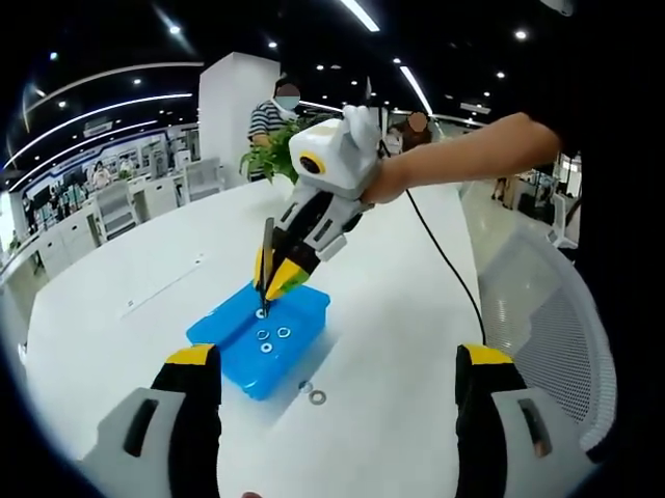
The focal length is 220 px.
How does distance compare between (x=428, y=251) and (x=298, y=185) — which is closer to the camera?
(x=298, y=185)

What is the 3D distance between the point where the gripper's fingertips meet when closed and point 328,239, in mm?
114

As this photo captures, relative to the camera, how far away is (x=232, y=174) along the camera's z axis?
9.408 ft

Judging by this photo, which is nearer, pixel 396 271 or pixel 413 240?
pixel 396 271

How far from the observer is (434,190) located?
3.875 feet

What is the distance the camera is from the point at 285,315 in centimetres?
32.1

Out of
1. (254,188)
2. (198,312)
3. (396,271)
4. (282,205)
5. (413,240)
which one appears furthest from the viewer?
(254,188)

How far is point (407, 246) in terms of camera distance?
540mm

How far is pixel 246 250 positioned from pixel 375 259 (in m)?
0.306

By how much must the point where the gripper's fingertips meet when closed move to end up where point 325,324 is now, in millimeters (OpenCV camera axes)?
(-20, 50, 193)

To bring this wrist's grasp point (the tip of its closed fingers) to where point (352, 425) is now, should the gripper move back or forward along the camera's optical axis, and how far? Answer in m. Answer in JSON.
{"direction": "forward", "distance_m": 0.061}

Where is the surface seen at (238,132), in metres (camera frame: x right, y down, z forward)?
(-1.486, -1.778, 2.722)

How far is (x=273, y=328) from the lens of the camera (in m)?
0.298

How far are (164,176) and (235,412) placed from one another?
2.975 m

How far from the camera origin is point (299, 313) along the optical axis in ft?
1.070

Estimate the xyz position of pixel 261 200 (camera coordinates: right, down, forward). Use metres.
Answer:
(-0.324, -0.211, 0.884)

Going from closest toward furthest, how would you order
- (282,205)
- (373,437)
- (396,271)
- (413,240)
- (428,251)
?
(373,437)
(396,271)
(428,251)
(413,240)
(282,205)

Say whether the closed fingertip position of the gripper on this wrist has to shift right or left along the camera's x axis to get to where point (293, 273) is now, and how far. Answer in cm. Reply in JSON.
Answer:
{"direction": "left", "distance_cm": 4.4}

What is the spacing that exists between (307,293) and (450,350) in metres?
0.225

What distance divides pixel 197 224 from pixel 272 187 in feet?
1.742

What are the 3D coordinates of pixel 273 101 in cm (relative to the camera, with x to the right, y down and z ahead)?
(-45.9, -108.2, 127.7)

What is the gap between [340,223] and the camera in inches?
8.21

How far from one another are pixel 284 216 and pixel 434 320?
0.903 ft

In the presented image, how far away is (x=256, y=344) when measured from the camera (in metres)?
0.268

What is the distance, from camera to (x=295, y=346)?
23.9cm

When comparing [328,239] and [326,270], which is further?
[326,270]

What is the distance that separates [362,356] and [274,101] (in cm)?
165.6
